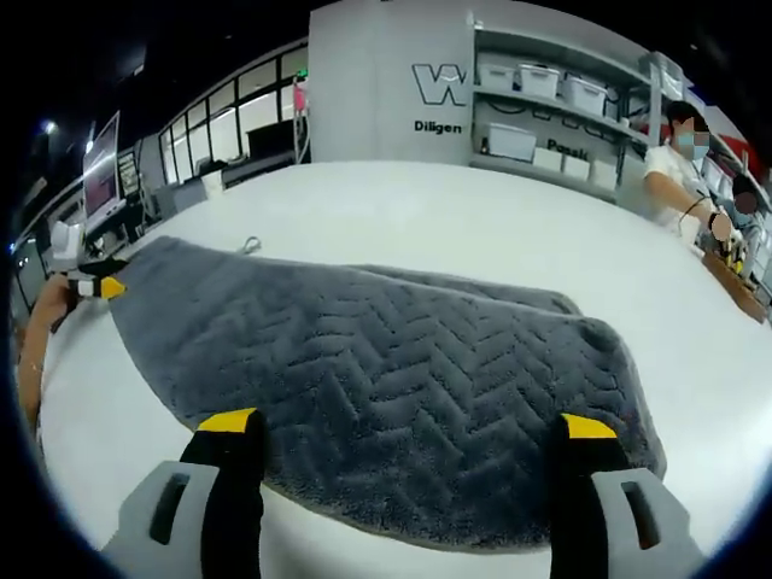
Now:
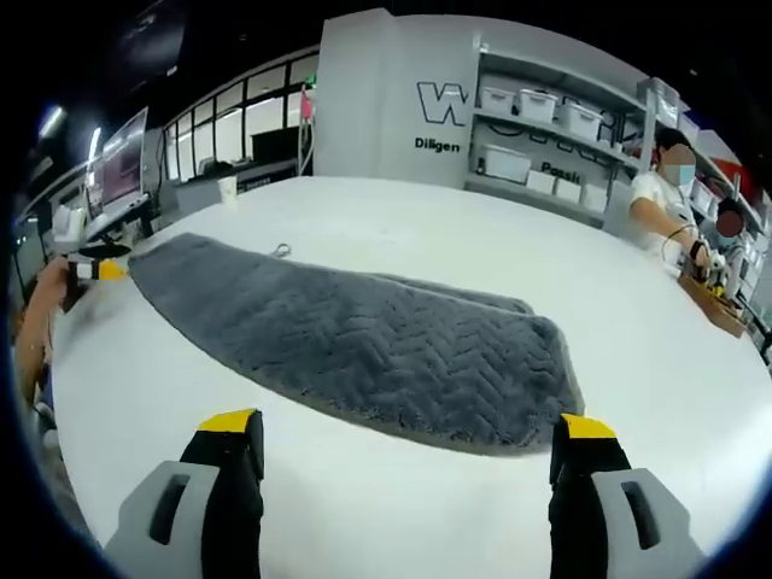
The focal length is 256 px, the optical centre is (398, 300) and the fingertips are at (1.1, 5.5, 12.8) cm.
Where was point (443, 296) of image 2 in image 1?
[454, 293]
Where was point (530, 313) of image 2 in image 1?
[576, 313]
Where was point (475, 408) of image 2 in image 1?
[513, 489]
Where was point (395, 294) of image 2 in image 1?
[383, 295]
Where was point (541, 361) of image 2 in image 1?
[602, 391]
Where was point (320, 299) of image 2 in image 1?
[278, 309]
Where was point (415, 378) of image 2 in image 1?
[412, 441]
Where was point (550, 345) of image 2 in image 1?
[612, 363]
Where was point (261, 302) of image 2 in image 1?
[209, 316]
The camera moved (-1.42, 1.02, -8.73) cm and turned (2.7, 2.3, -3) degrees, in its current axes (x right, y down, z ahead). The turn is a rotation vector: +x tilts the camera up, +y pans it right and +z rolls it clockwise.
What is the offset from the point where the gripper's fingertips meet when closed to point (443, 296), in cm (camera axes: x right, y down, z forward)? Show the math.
Same point in image 1: (454, 293)
Lens distortion: small
With the camera's turn undone = (454, 293) rotated by (-2.7, -2.3, 3) degrees = (443, 308)
Disparity in y = 308 − 296 = 12 px
Pixels from centre = 308 − 300 = 8 px
Depth = (focal length × move down − pixels from centre × move ahead) ÷ disparity = (256 × 1.02 − 8 × (-8.73)) ÷ 12 = (261.12 − (-69.84)) ÷ 12 = 330.96 ÷ 12 = 27.6 cm
Right of the camera = (x − centre x) × depth ÷ focal length = (443 − 398) × 27.6 ÷ 256 = 4.9 cm
Down from the camera = (y − centre y) × depth ÷ focal length = (296 − 300) × 27.6 ÷ 256 = -0.4 cm
Offset = (right, down, depth) − fingertips = (4.9, -0.4, 27.6) − (1.1, 5.5, 12.8) = (3.8, -5.9, 14.8) cm
Between the fingers? no
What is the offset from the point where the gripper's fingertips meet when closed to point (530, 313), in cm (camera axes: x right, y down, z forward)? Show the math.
Same point in image 1: (576, 313)
Lens distortion: too large to triangulate
Depth by eye ≈ 26.2 cm
Right of the camera ≈ 14.9 cm
Down from the camera ≈ 1.5 cm
Offset = (right, down, depth) − fingertips = (14.9, 1.5, 26.2) − (1.1, 5.5, 12.8) = (13.8, -4.0, 13.4) cm
Between the fingers? no
